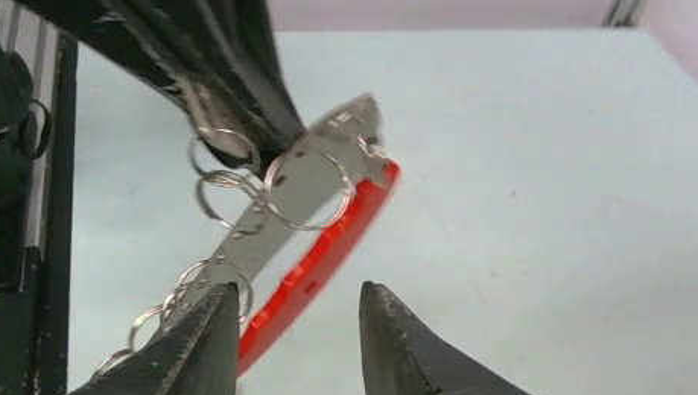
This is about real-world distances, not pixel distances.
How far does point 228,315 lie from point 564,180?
0.562 m

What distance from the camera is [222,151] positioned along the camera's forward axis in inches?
7.04

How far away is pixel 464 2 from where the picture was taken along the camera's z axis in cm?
85.1

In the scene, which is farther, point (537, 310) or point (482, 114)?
point (482, 114)

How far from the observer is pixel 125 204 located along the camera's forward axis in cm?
52.4

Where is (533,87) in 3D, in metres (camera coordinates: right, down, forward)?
(0.199, -0.120, 0.734)

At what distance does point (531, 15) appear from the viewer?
89.1 cm

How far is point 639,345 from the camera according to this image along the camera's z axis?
508mm

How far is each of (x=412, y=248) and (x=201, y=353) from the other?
44.6cm

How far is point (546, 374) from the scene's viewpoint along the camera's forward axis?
1.560ft

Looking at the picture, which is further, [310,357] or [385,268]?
[385,268]

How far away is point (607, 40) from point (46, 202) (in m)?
0.673

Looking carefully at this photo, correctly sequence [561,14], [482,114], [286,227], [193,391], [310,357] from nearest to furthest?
[193,391] → [286,227] → [310,357] → [482,114] → [561,14]

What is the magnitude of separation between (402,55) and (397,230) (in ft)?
0.871

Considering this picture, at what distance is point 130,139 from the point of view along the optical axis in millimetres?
579

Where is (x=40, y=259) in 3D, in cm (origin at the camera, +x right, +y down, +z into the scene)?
(-23.1, 4.6, 47.2)

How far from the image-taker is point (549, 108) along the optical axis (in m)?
0.711

